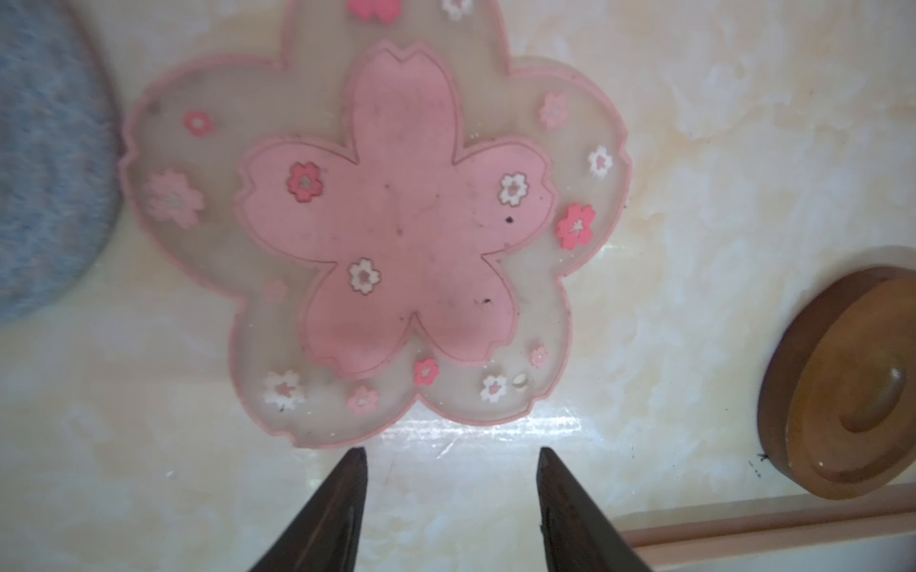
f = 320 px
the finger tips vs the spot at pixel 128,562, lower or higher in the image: higher
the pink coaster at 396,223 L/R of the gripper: left
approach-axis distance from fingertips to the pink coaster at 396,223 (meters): 0.039
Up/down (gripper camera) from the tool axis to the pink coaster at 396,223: up
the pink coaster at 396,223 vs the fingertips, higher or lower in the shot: higher
